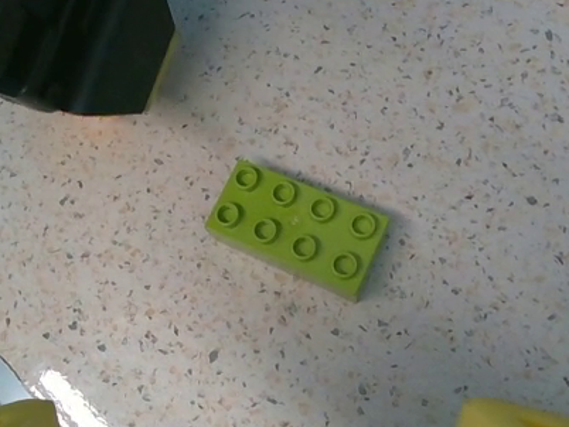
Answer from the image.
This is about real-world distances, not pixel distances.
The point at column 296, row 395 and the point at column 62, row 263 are 12 centimetres apart.
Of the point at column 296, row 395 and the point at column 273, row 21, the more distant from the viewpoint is the point at column 273, row 21.
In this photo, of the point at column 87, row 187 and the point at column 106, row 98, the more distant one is the point at column 87, row 187.
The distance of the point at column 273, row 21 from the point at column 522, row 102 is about 12 centimetres.
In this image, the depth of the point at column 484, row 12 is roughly 25 centimetres.
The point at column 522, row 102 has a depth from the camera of 23 centimetres.
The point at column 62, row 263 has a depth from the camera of 24 centimetres.
